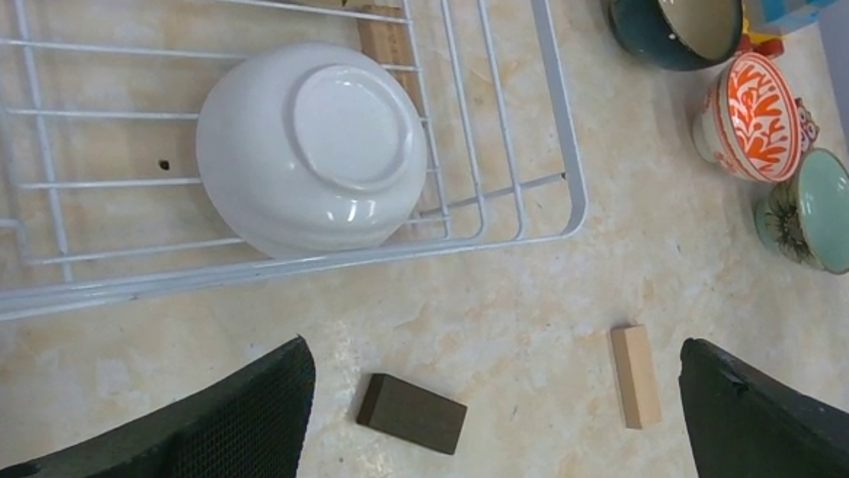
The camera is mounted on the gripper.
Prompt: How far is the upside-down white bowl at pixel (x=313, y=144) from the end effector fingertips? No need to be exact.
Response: Something like 16 cm.

